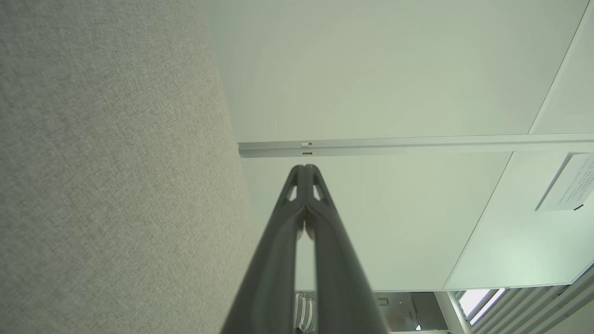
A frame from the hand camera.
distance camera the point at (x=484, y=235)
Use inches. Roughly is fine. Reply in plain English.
In this image, the depth of the point at (x=484, y=235) is roughly 34 inches.

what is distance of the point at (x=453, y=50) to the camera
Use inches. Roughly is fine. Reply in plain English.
The camera sees the point at (x=453, y=50) at a depth of 21 inches.

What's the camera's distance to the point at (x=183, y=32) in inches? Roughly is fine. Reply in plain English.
The z-distance from the camera to the point at (x=183, y=32) is 9 inches.

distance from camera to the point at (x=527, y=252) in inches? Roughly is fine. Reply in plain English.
Measured from the camera, the point at (x=527, y=252) is 36 inches away.

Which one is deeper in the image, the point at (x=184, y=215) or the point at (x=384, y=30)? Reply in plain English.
Comparing how far the point at (x=384, y=30) and the point at (x=184, y=215) are from the camera, the farther is the point at (x=384, y=30).

